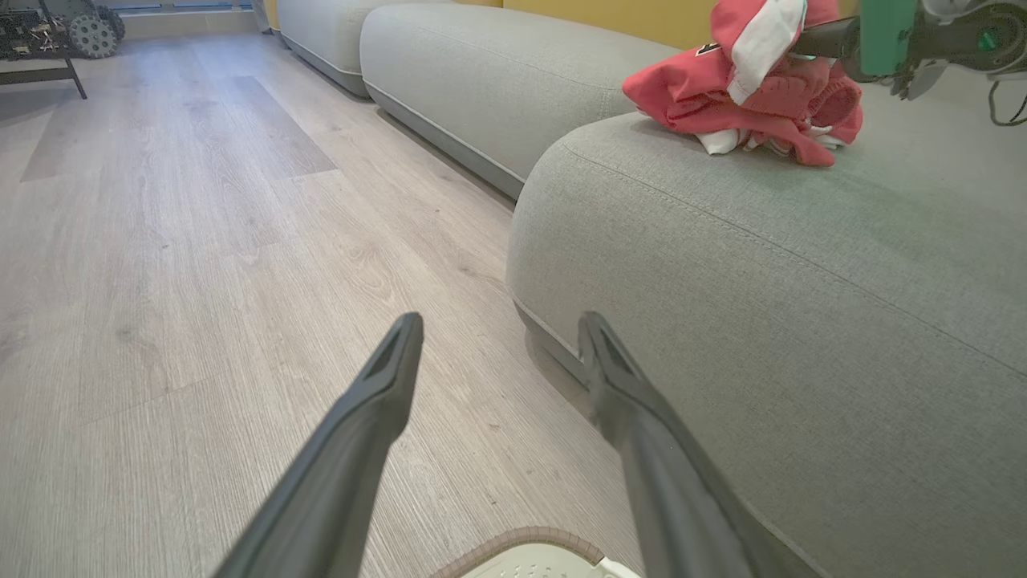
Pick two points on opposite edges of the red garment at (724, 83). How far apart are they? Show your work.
True size ≈ 21.2 cm
Opposite edges: (624, 83), (854, 83)
Size in pixels = 854 - 624 = 230 px
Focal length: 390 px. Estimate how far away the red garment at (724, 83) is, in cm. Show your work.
Distance from the camera = focal length * true size / size in pixels = 390 * 21.2 / 230 = 35.9 cm
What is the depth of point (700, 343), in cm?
34.7
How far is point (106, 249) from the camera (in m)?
0.751
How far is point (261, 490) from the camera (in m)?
0.442
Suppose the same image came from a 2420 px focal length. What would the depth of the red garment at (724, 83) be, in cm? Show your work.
Distance from the camera = focal length * true size / size in pixels = 2420 * 21.2 / 230 = 223.1 cm
